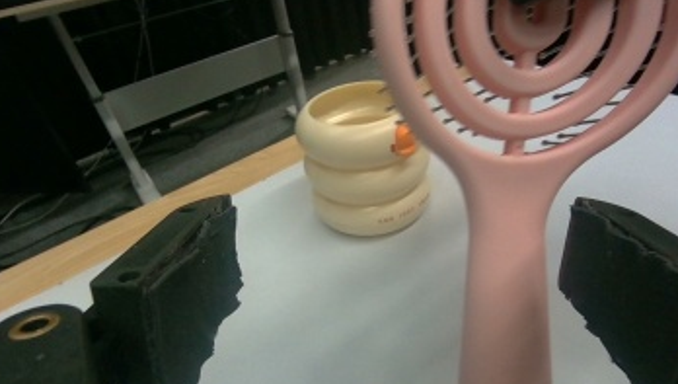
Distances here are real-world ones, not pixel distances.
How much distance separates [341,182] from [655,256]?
0.830 ft

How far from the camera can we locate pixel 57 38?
4.535 feet

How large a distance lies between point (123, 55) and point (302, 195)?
5.317 feet

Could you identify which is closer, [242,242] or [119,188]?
[242,242]

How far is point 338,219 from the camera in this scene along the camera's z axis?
340 mm

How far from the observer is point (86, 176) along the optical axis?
1.846 metres

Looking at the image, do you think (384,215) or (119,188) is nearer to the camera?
(384,215)

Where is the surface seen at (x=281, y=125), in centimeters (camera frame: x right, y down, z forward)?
(-26.6, -30.9, 201.3)

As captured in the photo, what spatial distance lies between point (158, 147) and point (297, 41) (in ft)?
3.013

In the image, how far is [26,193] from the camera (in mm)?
1658

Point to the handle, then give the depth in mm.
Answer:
(505,285), 105 mm

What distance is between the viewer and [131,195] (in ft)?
5.563

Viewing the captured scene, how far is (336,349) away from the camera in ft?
0.871

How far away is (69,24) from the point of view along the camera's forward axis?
5.145ft

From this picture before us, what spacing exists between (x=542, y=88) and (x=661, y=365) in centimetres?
6.1

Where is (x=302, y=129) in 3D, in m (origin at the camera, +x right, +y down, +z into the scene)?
(-0.026, -0.046, 0.317)

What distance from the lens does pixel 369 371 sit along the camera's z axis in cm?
25.0

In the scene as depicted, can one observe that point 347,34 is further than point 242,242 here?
Yes
